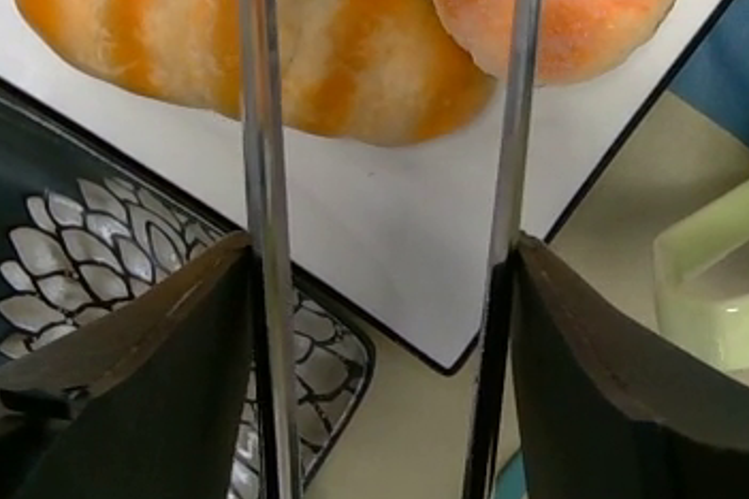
Operator: With col = int(2 * x / width), which index would the striped long loaf get, column 0 or column 1?
Robot: column 0
Operator: Which way should the striped long loaf slide to reach the nearer side edge of the photo, right or left?
Robot: left
